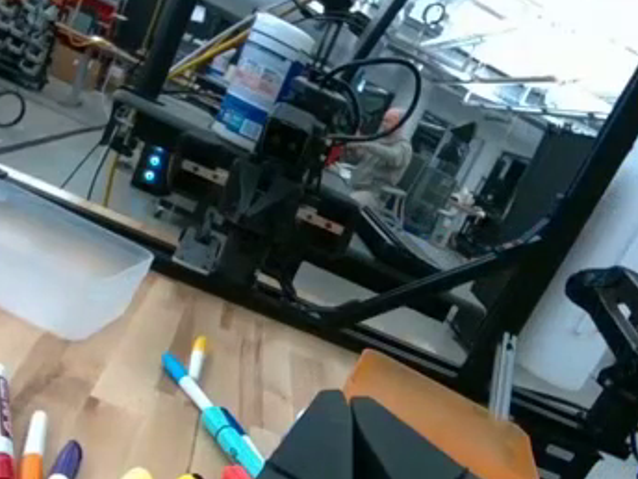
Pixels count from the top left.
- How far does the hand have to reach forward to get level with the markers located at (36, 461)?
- 21.8cm.
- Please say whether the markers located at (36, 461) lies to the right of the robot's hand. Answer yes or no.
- No.
